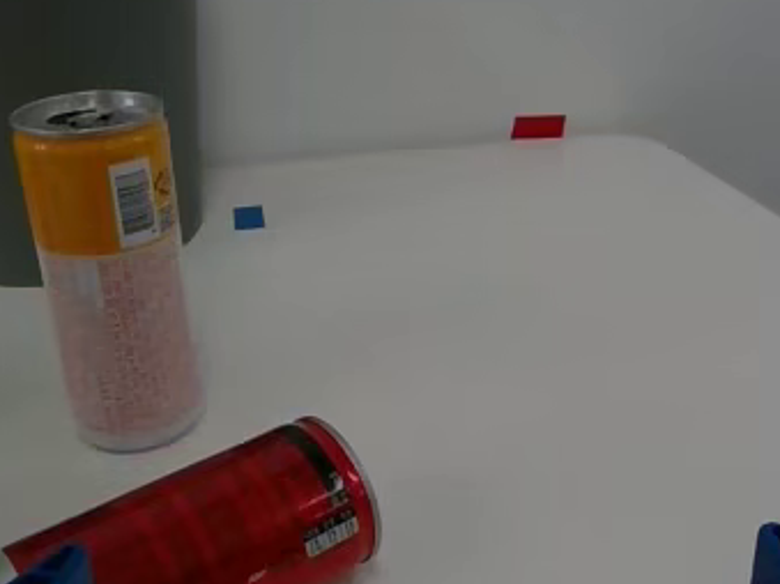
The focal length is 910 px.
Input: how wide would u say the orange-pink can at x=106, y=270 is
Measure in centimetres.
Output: I'd estimate 4.9 centimetres.
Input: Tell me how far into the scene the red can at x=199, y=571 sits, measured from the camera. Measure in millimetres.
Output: Roughly 246 millimetres from the viewpoint.
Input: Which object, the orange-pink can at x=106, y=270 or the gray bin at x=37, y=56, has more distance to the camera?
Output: It's the gray bin.
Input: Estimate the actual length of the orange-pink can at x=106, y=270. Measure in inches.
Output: Around 5.5 inches long.
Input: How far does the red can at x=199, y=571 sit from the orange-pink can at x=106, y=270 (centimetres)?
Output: I get 12.4 centimetres.
